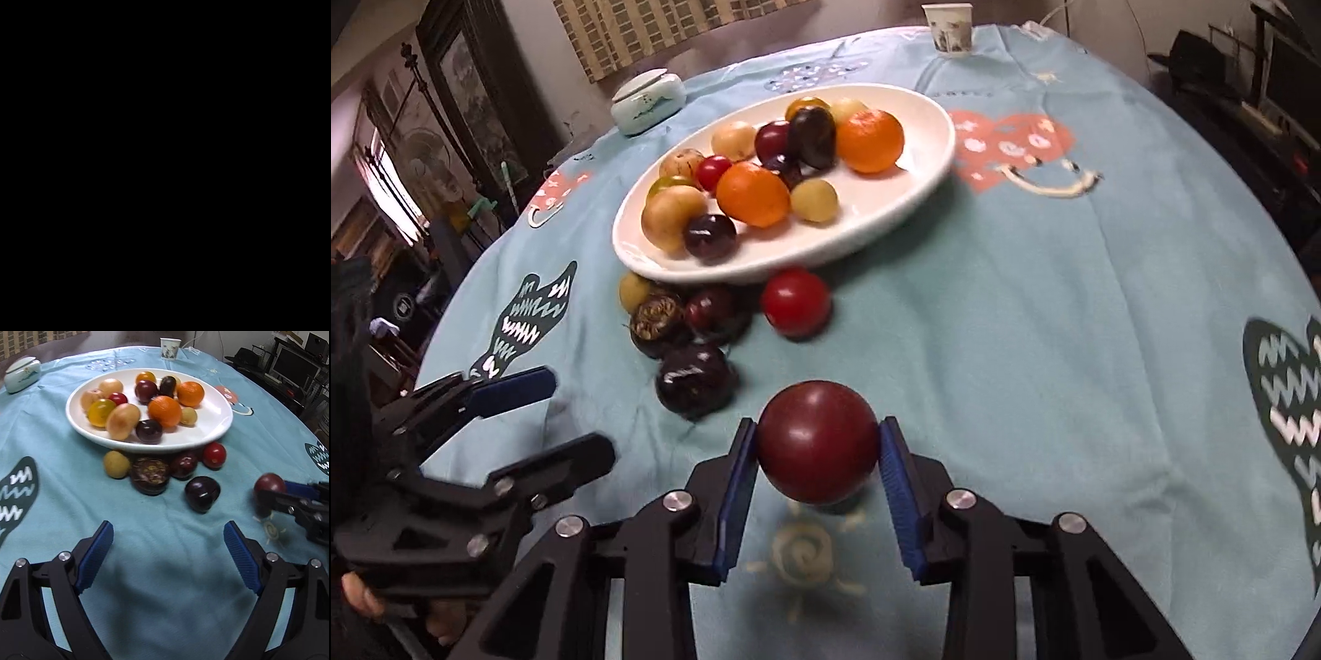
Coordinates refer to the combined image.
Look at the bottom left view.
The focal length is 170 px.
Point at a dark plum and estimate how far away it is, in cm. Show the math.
Position in the image: (202, 492)
Endpoints: (190, 508), (211, 478)
Apparent span = sqrt((211 - 190)^2 + (508 - 478)^2) = 37 px
Actual span ≈ 3.4 cm
Distance = focal length * actual span / apparent span = 170 * 3.4 / 37 = 15.6 cm
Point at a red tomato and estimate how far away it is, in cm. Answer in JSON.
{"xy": [214, 454], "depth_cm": 18.4}
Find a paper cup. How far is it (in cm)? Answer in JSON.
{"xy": [170, 349], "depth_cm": 45.4}
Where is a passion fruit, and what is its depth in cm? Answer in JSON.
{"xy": [150, 474], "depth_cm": 15.9}
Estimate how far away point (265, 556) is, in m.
0.071
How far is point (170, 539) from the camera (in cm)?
14.0
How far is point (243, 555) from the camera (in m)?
0.080
